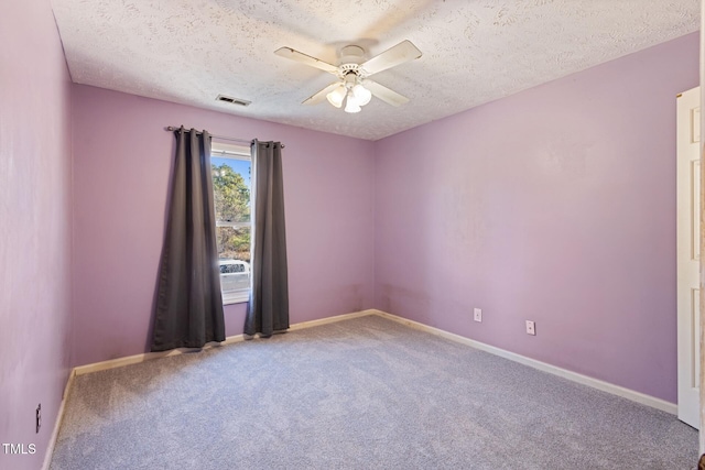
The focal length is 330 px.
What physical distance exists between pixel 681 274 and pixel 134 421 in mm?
3506

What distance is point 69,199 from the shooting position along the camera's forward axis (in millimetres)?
2621

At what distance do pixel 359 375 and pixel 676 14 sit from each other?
310 cm

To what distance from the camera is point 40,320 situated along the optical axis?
156 centimetres

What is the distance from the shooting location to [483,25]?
2004 mm

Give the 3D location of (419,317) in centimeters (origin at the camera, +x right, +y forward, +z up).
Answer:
(80, 402, -99)

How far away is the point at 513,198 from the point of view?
3033mm

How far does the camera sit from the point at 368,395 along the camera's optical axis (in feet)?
7.89

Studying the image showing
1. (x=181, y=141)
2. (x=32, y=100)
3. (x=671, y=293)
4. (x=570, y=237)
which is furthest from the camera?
(x=181, y=141)

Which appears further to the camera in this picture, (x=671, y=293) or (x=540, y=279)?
(x=540, y=279)

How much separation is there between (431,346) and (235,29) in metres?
3.13

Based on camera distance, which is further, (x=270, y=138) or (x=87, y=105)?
(x=270, y=138)

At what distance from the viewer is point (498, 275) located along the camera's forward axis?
317 cm

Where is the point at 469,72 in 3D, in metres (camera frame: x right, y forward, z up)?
(0.91, 2.59, 1.26)

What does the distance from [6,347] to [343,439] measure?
157 cm

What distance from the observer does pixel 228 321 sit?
11.6ft

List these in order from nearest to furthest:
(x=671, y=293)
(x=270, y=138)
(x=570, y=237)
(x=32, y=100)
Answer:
(x=32, y=100)
(x=671, y=293)
(x=570, y=237)
(x=270, y=138)

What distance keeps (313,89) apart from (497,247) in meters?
2.22

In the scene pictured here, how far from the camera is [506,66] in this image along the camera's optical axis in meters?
2.51

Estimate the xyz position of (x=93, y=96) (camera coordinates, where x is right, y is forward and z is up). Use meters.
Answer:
(-2.19, 2.82, 1.17)

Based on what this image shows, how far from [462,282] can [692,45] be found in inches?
94.5

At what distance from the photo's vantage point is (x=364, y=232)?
4.59 m
